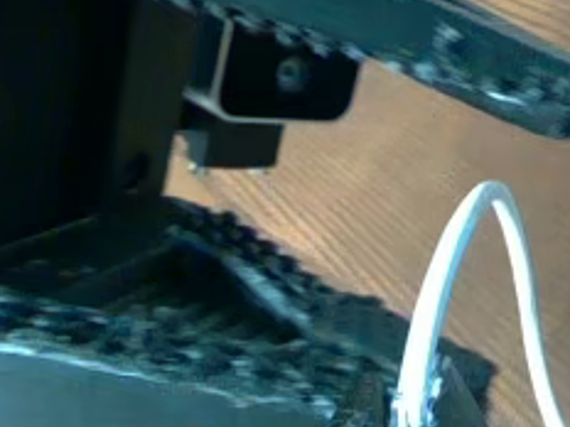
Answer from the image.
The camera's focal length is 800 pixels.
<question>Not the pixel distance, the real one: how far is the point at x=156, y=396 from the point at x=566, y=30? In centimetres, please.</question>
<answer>Around 52 cm</answer>
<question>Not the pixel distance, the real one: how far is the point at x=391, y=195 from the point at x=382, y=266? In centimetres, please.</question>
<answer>Around 5 cm</answer>
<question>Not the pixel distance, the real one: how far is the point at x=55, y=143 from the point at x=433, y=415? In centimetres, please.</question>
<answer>Around 8 cm</answer>
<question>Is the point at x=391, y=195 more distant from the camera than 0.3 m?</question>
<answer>Yes</answer>
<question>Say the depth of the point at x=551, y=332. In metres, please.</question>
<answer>Around 0.45 m</answer>
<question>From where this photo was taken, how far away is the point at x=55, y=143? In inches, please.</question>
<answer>Around 5 in</answer>
